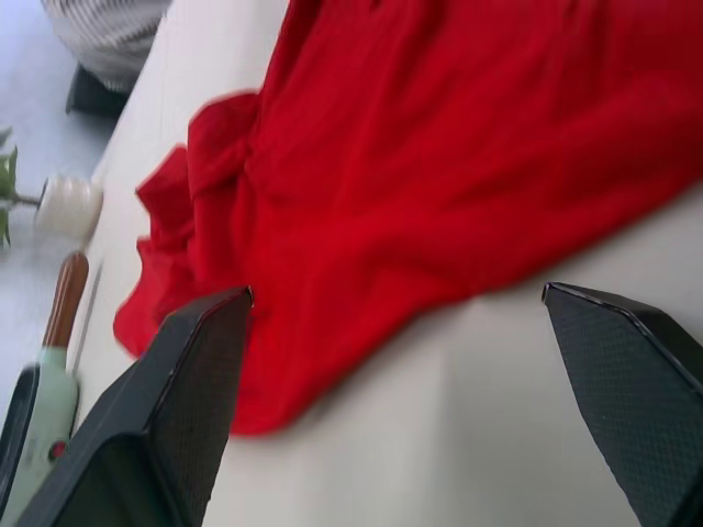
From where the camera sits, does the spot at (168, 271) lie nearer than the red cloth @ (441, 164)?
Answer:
No
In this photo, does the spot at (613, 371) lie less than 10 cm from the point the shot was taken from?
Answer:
Yes
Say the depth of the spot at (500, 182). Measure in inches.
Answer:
4.6 in
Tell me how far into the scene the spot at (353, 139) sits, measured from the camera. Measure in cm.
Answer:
18.0 cm
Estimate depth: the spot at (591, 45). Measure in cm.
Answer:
10.8 cm
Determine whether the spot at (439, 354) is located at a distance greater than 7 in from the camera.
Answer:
No
